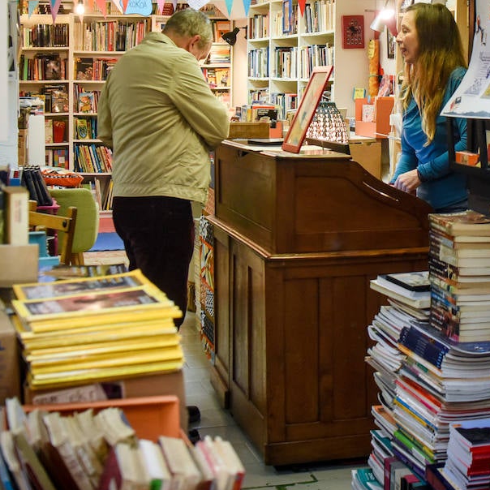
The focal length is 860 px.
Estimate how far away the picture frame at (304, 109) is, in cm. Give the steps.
Edges: (324, 66), (288, 152)
Real span ~ 37.3 cm
Apparent span = sqrt((324 - 288)**2 + (152 - 66)**2) = 93 px
Depth = focal length * real span / apparent span = 860 * 37.3 / 93 = 344.9 cm
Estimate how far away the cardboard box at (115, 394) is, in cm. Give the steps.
Edges: (25, 404), (185, 388)
Real span ~ 29.5 cm
Apparent span = sqrt((185 - 25)**2 + (404 - 388)**2) = 161 px
Depth = focal length * real span / apparent span = 860 * 29.5 / 161 = 157.6 cm
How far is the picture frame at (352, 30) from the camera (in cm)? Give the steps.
Edges: (353, 15), (353, 49)
Real span ~ 28.6 cm
Apparent span = 49 - 15 = 34 px
Depth = focal length * real span / apparent span = 860 * 28.6 / 34 = 723.4 cm
